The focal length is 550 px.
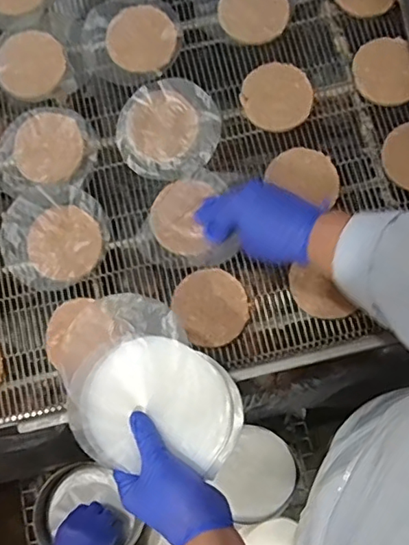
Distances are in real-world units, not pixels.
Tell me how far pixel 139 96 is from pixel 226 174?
0.487 feet

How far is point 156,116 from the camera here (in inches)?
26.62

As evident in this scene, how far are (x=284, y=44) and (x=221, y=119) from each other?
14.2 cm

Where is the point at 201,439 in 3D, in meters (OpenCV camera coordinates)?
(-0.003, 0.147, 0.467)

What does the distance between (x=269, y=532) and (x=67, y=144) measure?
2.013 ft

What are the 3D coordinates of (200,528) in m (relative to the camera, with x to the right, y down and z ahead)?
(-0.003, 0.210, 0.427)

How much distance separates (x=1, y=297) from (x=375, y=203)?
1.433 ft

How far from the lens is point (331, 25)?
2.312 ft

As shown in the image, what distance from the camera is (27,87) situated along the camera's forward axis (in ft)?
2.315

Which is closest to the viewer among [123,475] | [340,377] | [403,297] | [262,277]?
[403,297]

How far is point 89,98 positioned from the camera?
2.276 ft

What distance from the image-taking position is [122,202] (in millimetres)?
650

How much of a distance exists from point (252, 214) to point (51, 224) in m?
0.250

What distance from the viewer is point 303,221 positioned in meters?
0.516

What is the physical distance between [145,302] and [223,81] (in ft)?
1.065

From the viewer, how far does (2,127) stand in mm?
692

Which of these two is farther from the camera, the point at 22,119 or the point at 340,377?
the point at 340,377

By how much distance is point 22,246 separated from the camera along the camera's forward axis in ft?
2.106

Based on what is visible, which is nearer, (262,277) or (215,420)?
(215,420)

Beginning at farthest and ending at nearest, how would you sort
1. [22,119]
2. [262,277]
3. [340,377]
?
1. [340,377]
2. [22,119]
3. [262,277]

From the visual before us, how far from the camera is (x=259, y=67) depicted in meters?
0.683

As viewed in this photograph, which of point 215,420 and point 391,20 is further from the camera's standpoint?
point 391,20

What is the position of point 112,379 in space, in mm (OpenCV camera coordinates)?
(-85, 101, 506)
